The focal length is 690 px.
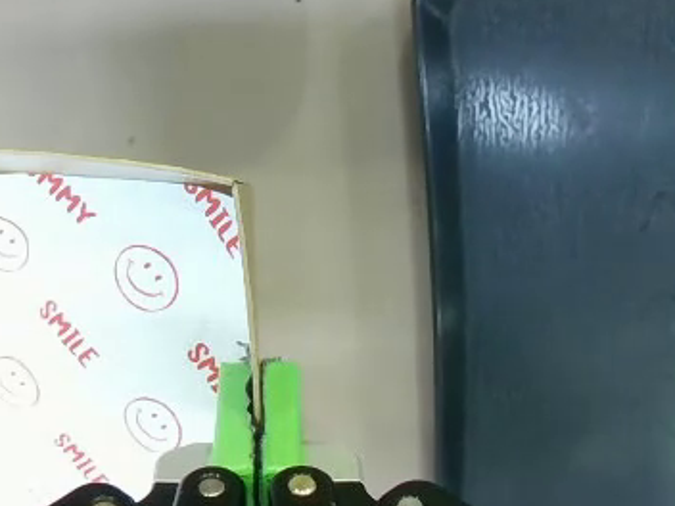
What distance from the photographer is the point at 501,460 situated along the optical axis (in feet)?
1.278

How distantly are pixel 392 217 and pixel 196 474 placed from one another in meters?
0.258

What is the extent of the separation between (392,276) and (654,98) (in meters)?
0.166

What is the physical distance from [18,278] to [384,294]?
0.238 meters

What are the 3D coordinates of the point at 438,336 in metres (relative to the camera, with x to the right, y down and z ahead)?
(0.052, 0.043, 0.357)

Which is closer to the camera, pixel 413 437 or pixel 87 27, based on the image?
pixel 87 27

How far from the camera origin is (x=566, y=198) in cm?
34.2

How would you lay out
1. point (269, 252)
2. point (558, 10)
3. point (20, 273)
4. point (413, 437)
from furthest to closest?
1. point (413, 437)
2. point (269, 252)
3. point (558, 10)
4. point (20, 273)

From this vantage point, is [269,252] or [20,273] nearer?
[20,273]

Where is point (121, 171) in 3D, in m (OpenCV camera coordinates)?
(-0.045, -0.017, 0.139)

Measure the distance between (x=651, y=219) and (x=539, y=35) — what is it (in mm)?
113

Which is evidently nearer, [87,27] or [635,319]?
[87,27]

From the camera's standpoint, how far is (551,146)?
335mm

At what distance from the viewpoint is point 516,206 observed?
1.128 ft

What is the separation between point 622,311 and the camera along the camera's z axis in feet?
1.182

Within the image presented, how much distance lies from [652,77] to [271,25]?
194 millimetres

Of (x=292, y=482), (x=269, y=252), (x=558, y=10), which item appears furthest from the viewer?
(x=269, y=252)

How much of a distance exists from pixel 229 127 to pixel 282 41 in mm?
51

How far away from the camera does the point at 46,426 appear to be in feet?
0.533

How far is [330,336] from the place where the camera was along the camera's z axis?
0.375m

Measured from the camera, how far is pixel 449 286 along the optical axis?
1.161 ft

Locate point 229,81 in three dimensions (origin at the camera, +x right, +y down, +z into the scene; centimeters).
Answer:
(-5.3, -8.5, 33.4)

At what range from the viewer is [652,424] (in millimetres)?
382
